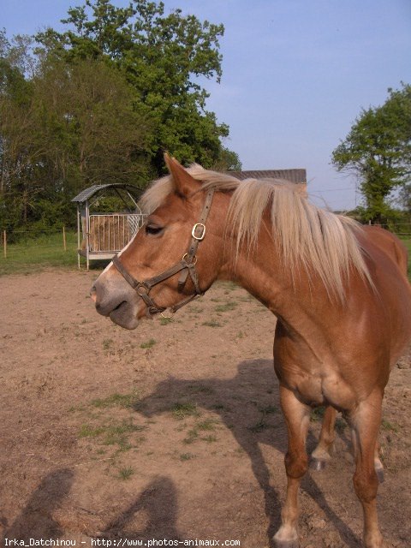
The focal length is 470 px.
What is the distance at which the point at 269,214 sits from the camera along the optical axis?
7.89 feet

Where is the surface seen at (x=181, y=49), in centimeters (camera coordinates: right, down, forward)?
(-196, -1804, 3784)

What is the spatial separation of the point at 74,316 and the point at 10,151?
798 inches

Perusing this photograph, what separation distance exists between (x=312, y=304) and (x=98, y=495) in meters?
2.05

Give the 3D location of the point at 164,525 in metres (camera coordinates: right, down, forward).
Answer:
(-0.25, 1.54, 2.90)

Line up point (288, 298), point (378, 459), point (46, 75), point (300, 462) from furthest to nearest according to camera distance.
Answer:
point (46, 75) → point (378, 459) → point (300, 462) → point (288, 298)

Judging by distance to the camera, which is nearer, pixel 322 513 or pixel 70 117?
pixel 322 513

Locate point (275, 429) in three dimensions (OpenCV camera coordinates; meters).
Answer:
(0.63, 1.41, 4.29)

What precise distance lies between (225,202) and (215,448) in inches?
95.1

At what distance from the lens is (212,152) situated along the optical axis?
130ft

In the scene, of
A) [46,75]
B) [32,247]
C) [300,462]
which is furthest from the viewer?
[46,75]

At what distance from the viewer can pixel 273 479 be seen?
11.4 feet

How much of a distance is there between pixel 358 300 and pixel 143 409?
2935 mm

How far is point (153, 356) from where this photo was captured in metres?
6.41

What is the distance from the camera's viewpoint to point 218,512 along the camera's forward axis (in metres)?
3.05

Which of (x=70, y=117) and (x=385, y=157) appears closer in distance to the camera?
(x=70, y=117)

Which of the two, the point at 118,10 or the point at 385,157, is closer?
the point at 118,10

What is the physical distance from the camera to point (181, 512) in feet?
10.0

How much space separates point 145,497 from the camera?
3238 mm

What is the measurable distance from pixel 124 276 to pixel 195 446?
220 centimetres

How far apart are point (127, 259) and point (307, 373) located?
116 centimetres

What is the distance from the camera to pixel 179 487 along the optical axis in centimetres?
335

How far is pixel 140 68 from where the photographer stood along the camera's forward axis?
35688mm
